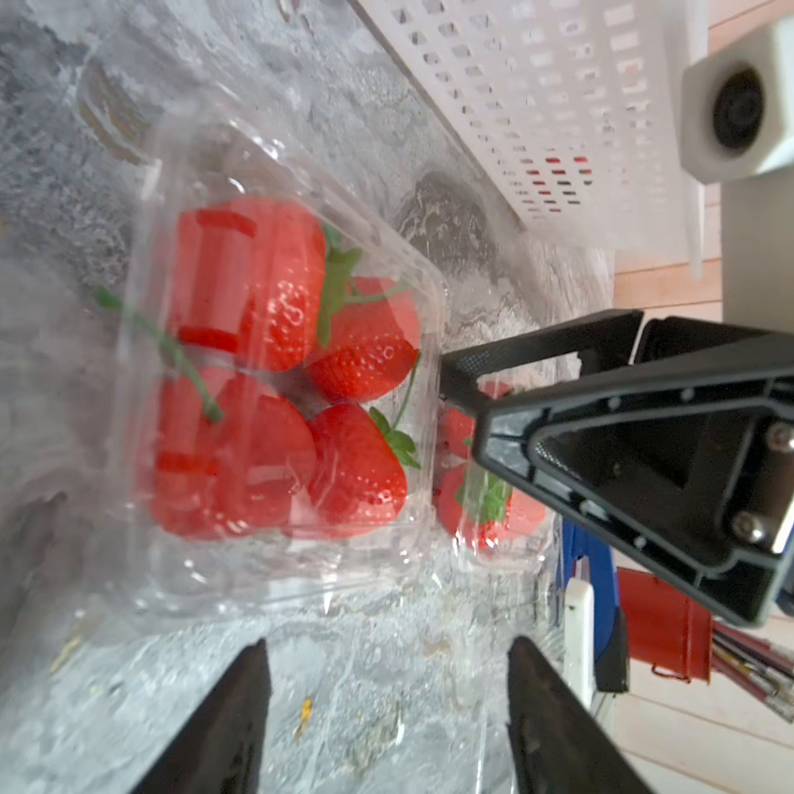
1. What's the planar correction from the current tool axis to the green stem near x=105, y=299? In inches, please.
left: 2.6 in / up: 2.4 in
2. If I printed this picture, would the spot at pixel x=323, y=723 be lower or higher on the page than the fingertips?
lower
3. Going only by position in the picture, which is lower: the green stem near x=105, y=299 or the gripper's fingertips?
the gripper's fingertips
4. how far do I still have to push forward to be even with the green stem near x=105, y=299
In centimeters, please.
about 4.2 cm
